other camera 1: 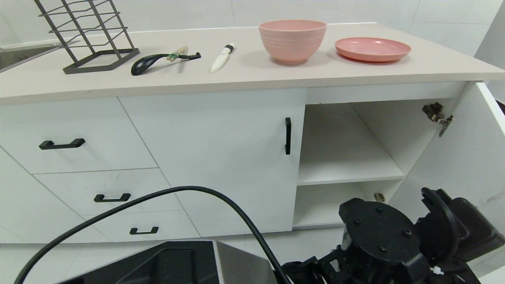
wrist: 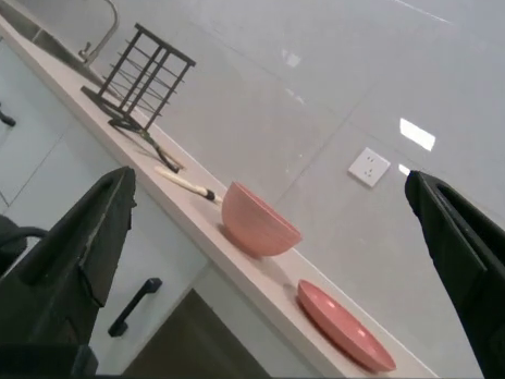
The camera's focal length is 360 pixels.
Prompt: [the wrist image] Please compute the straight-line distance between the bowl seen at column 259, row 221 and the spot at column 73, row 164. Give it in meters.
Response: 0.343 m

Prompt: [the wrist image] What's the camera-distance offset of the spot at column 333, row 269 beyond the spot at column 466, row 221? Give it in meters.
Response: 0.854 m

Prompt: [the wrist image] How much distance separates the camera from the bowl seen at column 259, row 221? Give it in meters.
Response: 0.508 m

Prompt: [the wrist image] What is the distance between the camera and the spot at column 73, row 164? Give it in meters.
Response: 0.607 m

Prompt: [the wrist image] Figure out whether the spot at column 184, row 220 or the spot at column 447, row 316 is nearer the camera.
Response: The spot at column 184, row 220

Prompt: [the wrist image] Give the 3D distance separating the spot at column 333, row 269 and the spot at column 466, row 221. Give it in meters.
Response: 0.892 m

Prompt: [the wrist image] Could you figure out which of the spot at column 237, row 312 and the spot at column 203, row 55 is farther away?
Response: The spot at column 203, row 55

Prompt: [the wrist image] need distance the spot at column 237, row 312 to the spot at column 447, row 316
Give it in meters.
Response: 0.628 m

